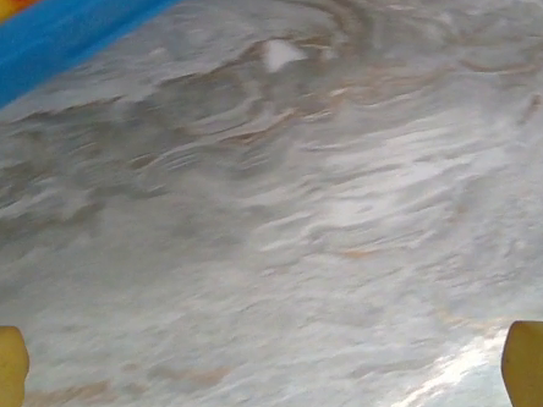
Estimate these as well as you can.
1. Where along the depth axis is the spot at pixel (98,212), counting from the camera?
9.0 in
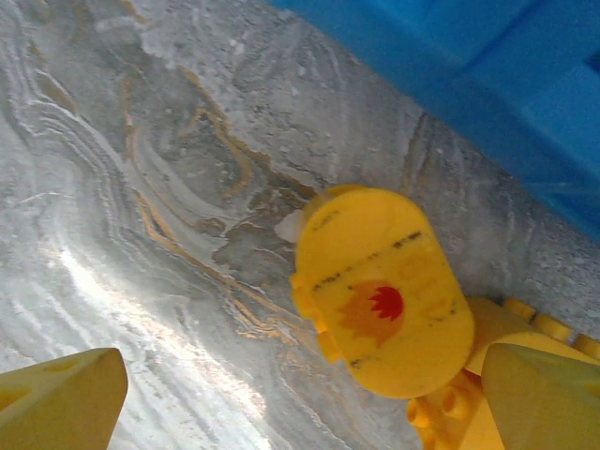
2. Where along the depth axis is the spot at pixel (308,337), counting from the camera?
5.3 in
